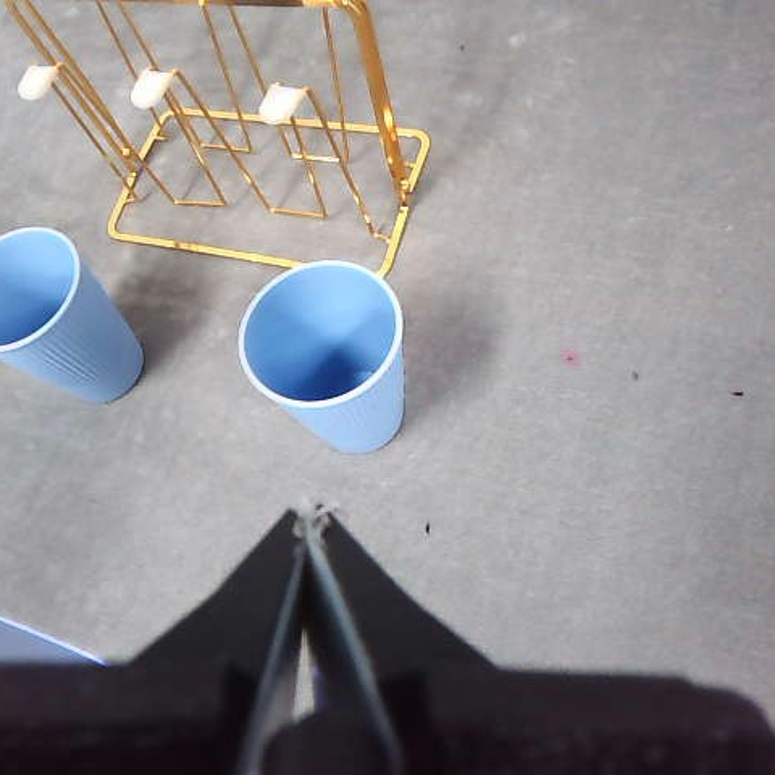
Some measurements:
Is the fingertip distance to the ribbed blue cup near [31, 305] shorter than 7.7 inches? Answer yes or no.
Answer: No
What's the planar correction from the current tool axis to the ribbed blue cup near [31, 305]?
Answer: 7.3 inches to the left, then 2.0 inches down
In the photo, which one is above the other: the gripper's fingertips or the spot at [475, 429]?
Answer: The spot at [475, 429]
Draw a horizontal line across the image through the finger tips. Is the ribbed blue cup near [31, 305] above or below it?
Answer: Above
